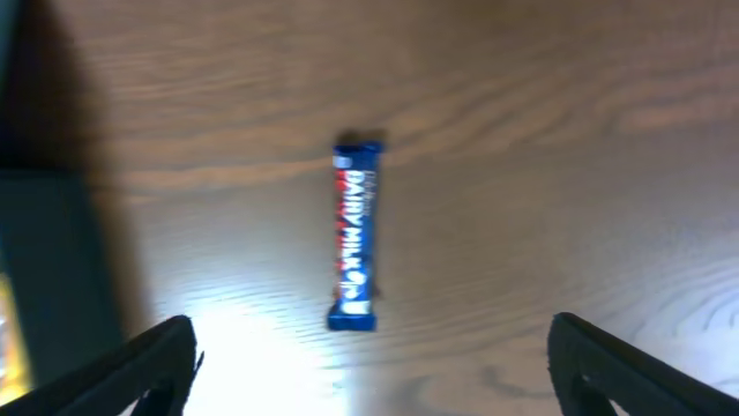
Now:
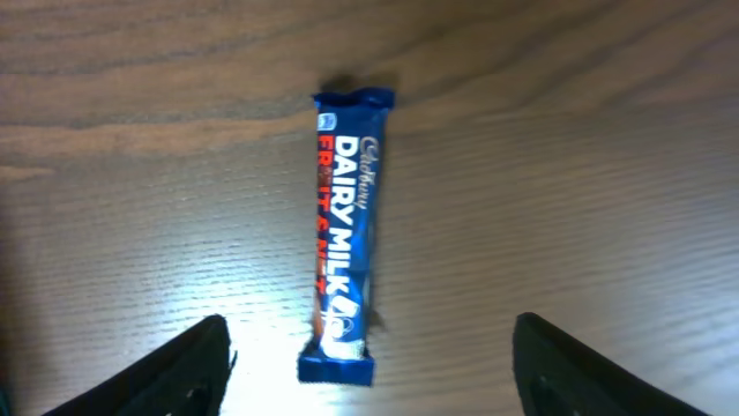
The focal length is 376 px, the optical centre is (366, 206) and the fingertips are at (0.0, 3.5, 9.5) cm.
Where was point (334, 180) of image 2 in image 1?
[348, 198]
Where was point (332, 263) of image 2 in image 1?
[347, 250]
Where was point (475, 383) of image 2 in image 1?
[444, 334]
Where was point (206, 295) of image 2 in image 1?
[263, 277]
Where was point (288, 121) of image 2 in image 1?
[316, 162]
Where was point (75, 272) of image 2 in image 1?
[174, 265]
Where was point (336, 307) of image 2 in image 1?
[351, 279]
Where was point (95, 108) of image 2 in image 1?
[191, 157]
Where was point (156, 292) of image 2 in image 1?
[230, 277]
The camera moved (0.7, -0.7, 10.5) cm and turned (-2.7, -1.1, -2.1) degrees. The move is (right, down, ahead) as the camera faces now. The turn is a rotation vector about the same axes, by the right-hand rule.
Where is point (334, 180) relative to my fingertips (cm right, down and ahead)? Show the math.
Same point in image 1: (348, 198)
Lens distortion: small
Corrected for the turn = (348, 198) rotated by (2.7, 1.1, 2.1) degrees = (356, 180)
Shift in x = 356 − 334 = 22 px
Pixels from centre = 356 − 366 = -10 px
Depth = (focal length × move right − pixels from centre × move ahead) / shift = (376 × 0.7 − (-10) × 10.5) / 22 = (263.2 − (-105)) / 22 = 368.2 / 22 = 16.7 cm
Right of the camera = (x − centre x) × depth / focal length = (334 − 366) × 16.7 / 376 = -1.4 cm
Down from the camera = (y − centre y) × depth / focal length = (180 − 206) × 16.7 / 376 = -1.2 cm
Offset = (right, down, depth) − fingertips = (-1.4, -1.2, 16.7) − (0.0, 3.5, 9.5) = (-1.4, -4.7, 7.2) cm
Between the fingers? no
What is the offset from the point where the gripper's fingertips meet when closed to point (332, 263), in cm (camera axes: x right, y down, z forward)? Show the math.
Same point in image 1: (347, 250)
Lens distortion: small
Corrected for the turn = (347, 250) rotated by (2.7, 1.1, 2.1) degrees = (353, 232)
Shift in y = 232 − 263 = -31 px
Pixels from centre = 232 − 206 = 26 px
Depth = (focal length × move down − pixels from centre × move ahead) / shift = (376 × (-0.7) − 26 × 10.5) / (-31) = (-263.2 − 273) / (-31) = -536.2 / (-31) = 17.3 cm
Right of the camera = (x − centre x) × depth / focal length = (332 − 366) × 17.3 / 376 = -1.6 cm
Down from the camera = (y − centre y) × depth / focal length = (263 − 206) × 17.3 / 376 = 2.6 cm
Offset = (right, down, depth) − fingertips = (-1.6, 2.6, 17.3) − (0.0, 3.5, 9.5) = (-1.6, -0.9, 7.8) cm
Between the fingers? no
